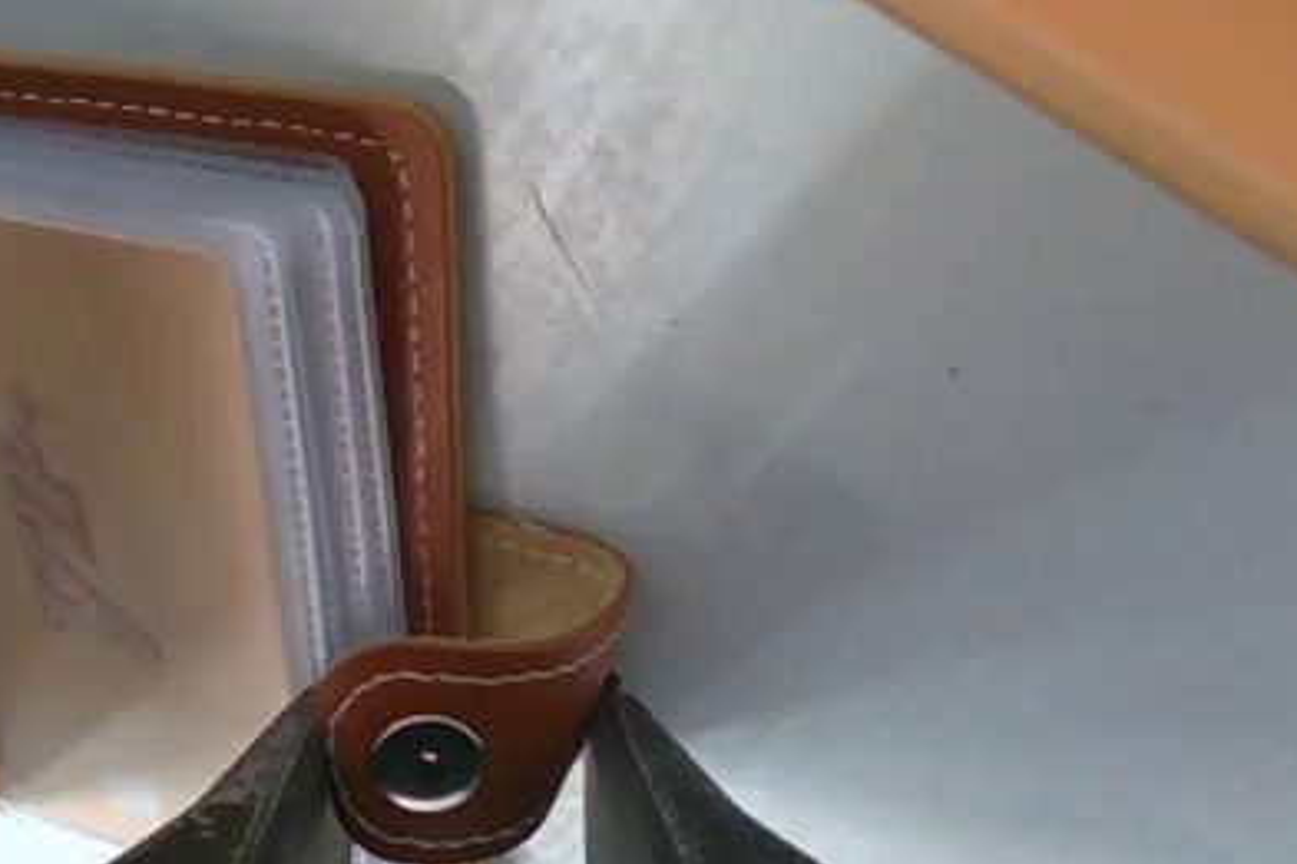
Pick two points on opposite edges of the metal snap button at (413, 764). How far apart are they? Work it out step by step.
True span ~ 1.0 cm
Edges: (372, 764), (481, 764)
Span in pixels = 481 - 372 = 109 px
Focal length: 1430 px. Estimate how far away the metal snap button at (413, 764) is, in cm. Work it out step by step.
Distance from the camera = focal length * true span / span in pixels = 1430 * 1.0 / 109 = 13.1 cm
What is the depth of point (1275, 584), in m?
0.112
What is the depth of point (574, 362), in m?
0.129
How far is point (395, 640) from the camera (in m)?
0.144
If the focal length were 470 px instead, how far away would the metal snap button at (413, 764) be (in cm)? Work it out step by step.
Distance from the camera = focal length * true span / span in pixels = 470 * 1.0 / 109 = 4.3 cm
